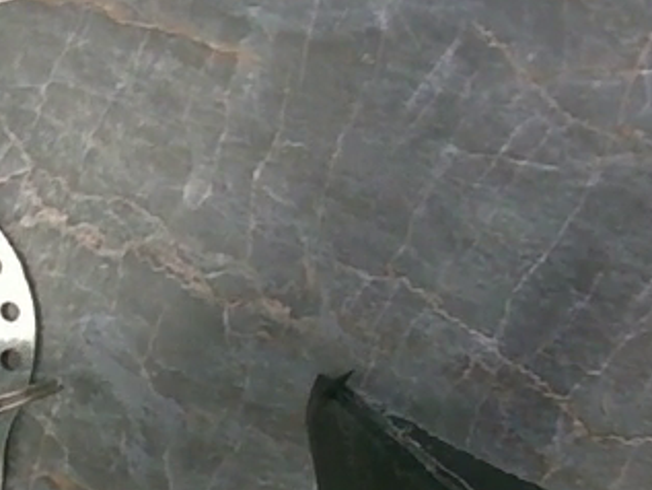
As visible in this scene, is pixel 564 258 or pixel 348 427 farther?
pixel 564 258

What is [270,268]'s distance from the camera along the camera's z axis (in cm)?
15.6

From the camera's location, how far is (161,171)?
0.155 meters

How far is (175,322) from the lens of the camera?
156mm

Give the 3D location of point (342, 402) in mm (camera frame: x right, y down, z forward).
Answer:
(2, 23, 134)

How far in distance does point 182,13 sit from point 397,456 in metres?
0.086

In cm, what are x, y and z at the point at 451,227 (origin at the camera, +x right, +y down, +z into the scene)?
(2.0, -0.3, 15.6)

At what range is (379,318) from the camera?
0.156 m

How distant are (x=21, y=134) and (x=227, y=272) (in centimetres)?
4.5

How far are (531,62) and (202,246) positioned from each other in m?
0.060

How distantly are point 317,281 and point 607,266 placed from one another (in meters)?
0.045

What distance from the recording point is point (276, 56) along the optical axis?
0.155 m

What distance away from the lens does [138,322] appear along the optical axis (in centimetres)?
15.6

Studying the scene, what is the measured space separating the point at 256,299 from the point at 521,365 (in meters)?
0.044

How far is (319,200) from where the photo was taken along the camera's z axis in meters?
0.156

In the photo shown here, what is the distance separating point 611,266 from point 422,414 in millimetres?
38

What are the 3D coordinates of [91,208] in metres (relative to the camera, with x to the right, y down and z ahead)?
(-0.042, -0.007, 0.156)

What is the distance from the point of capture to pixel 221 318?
6.15 inches

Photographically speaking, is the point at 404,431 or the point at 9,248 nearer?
the point at 404,431

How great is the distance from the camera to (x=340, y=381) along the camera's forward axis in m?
0.153

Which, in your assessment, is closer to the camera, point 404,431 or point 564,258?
point 404,431
